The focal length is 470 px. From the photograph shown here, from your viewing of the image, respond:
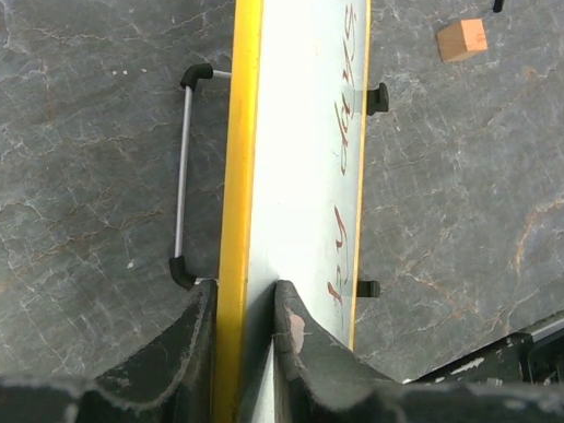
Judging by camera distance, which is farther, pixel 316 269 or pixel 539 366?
pixel 539 366

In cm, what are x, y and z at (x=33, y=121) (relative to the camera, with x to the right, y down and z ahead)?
(-15.7, -5.7, 28.9)

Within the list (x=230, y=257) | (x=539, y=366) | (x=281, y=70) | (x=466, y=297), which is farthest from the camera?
(x=539, y=366)

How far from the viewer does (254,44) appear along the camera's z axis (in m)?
0.114

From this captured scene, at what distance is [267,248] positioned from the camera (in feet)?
0.415

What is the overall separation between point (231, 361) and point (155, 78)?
27.0 cm

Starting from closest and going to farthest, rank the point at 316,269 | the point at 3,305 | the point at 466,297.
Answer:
the point at 316,269 → the point at 3,305 → the point at 466,297

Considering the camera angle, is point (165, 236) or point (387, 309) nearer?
point (165, 236)

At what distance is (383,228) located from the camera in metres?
0.422

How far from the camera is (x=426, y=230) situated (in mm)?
448

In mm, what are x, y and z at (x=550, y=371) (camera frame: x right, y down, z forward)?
(282, 169, 508)

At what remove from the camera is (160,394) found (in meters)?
0.068

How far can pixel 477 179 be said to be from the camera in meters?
0.488

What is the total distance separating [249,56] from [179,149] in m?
0.231

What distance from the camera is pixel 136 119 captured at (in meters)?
0.321

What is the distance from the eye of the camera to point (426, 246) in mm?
446

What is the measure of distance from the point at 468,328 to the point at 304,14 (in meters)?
0.393

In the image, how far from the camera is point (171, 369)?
0.263 ft

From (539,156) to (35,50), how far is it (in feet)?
1.667

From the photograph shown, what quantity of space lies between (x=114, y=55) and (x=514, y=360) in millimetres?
468

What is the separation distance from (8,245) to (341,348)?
255mm

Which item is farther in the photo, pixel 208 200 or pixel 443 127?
pixel 443 127

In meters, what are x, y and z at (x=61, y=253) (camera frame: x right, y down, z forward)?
(-0.140, 0.026, 0.289)
